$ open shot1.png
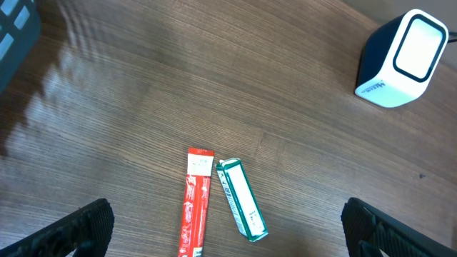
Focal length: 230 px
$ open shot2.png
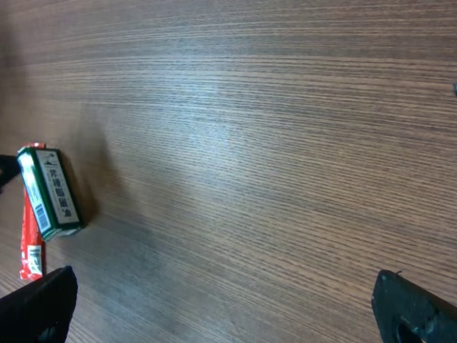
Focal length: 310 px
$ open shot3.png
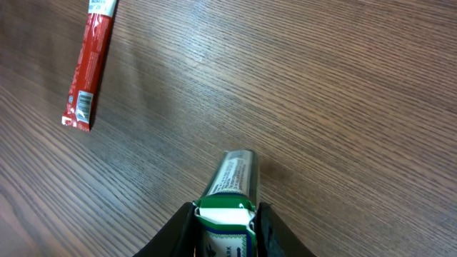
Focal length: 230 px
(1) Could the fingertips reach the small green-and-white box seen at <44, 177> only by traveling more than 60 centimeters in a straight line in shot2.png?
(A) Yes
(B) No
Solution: B
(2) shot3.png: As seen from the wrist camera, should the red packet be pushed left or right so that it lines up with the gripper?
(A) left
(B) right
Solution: B
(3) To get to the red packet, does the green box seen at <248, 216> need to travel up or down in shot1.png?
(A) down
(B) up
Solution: B
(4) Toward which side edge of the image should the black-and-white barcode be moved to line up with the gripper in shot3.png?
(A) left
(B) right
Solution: B
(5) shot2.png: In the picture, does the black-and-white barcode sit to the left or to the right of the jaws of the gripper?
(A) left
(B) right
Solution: A
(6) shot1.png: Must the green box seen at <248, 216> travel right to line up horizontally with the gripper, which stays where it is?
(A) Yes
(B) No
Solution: B
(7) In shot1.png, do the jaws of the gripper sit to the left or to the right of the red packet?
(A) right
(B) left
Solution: A
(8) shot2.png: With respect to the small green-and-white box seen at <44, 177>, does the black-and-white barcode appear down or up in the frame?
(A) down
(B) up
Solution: A
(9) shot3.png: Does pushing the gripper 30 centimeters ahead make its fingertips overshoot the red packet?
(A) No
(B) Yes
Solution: B
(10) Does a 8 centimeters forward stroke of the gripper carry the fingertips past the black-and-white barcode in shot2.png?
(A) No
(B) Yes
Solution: A
